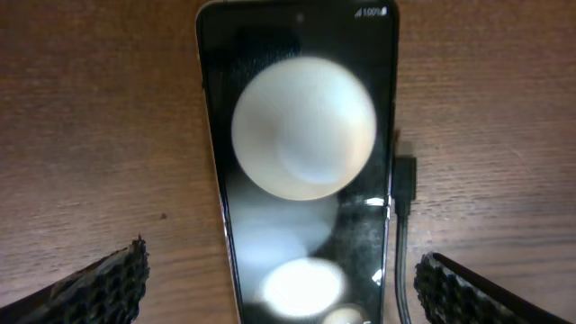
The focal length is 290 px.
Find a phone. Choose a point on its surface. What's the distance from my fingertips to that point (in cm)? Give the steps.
Where the fingertips would meet: pixel (285, 266), depth ~ 9.5 cm
Phone: pixel (309, 243), depth ~ 13.3 cm
Ahead = object depth - fingertip depth = 13.3 - 9.5 = 3.8 cm
Right of the fingertips ~ 1.1 cm
Down from the fingertips ~ 0.3 cm
Straight-line distance = sqrt(ahead**2 + right**2 + down**2) = sqrt(3.8**2 + 1.1**2 + 0.3**2) = 4.0 cm
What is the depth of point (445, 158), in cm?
13.4
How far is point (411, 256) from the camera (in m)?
0.148
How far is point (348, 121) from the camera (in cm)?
11.6
